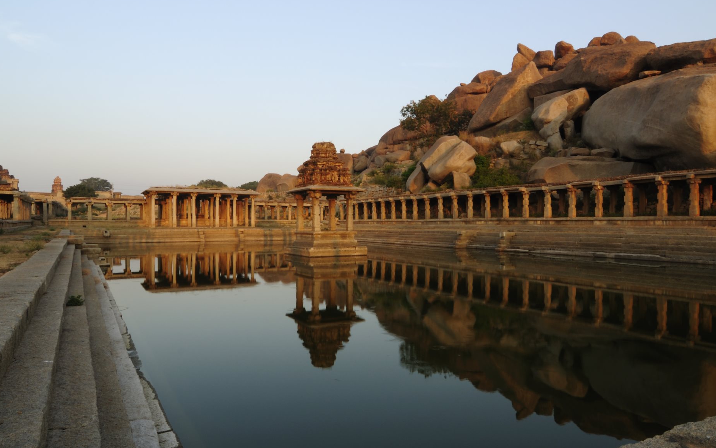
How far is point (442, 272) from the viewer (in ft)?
60.5

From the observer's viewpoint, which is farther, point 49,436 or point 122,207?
point 122,207

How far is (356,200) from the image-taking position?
164 ft

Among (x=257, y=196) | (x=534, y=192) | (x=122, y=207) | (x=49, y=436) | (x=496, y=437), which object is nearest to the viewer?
(x=49, y=436)

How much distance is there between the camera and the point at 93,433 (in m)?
3.17

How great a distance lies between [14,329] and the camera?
12.7 feet

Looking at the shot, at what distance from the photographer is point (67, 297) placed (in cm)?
827

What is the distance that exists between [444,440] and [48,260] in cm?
840

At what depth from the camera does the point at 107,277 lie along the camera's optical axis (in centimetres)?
1697

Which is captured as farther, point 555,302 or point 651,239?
point 651,239

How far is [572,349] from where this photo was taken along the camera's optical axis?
8060 mm

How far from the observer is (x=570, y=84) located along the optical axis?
4551cm

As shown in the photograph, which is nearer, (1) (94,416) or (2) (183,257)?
(1) (94,416)

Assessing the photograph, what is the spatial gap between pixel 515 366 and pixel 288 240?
94.7ft

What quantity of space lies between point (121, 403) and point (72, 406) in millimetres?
900

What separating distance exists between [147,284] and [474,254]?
53.9 feet

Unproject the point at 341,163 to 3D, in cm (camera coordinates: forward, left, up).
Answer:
(2425, 78, 279)

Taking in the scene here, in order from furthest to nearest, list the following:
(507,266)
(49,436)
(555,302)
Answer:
1. (507,266)
2. (555,302)
3. (49,436)

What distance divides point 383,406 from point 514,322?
197 inches

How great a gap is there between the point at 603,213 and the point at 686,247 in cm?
1346

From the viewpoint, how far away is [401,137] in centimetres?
7018

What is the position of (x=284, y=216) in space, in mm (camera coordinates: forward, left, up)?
(62937, 8870, 868)

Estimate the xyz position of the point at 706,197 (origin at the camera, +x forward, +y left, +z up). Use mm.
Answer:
(27631, -18325, 1384)
